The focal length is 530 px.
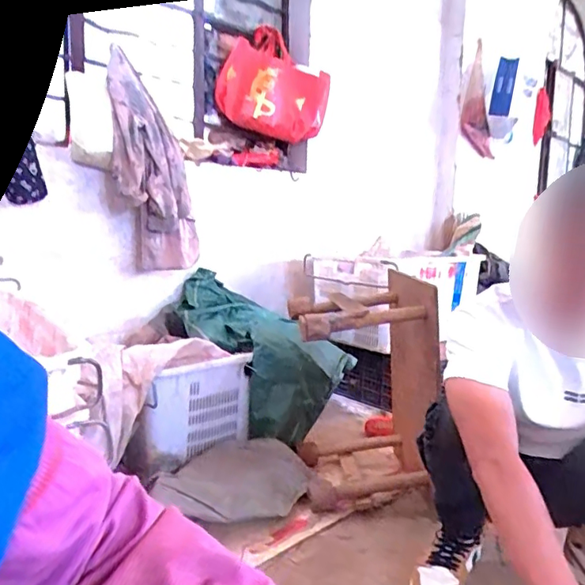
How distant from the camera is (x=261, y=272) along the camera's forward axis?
196.3cm

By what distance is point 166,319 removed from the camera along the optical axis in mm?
1686

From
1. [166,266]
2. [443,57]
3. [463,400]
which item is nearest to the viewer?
[463,400]

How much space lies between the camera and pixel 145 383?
129.1cm

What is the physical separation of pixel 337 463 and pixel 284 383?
28.2 cm

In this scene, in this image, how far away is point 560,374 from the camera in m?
0.963

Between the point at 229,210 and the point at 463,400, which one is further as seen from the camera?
the point at 229,210

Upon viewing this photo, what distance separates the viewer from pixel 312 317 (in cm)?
124.0

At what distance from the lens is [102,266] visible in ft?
5.198

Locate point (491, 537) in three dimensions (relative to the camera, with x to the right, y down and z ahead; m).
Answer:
(0.452, 0.557, 1.215)

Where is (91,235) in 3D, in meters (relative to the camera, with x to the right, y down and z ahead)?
(-0.585, -0.167, 1.553)

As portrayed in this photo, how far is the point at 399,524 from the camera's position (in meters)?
1.267

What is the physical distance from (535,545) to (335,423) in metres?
1.131

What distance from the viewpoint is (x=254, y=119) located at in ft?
6.013

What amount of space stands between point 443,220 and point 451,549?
157.9 centimetres

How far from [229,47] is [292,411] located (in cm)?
119.5

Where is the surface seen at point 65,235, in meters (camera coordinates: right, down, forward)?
(-0.652, -0.164, 1.532)

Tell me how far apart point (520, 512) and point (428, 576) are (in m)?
0.422

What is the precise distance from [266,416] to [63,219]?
80.3cm

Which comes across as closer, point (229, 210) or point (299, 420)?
point (299, 420)

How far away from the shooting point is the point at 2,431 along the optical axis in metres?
0.265

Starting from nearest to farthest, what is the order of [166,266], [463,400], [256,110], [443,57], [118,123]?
[463,400]
[118,123]
[166,266]
[256,110]
[443,57]

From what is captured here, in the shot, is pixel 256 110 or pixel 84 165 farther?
pixel 256 110
